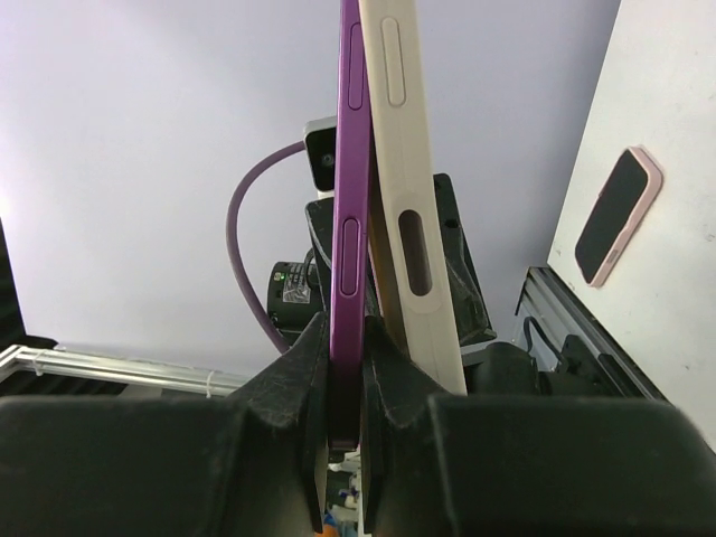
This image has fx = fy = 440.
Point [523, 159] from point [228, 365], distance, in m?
approximately 0.625 meters
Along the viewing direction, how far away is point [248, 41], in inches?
approximately 23.8 inches
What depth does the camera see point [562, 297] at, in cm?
approximately 59.9 centimeters
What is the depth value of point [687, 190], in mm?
approximately 379 millimeters
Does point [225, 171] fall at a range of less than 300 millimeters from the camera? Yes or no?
no
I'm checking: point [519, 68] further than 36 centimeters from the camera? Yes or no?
yes
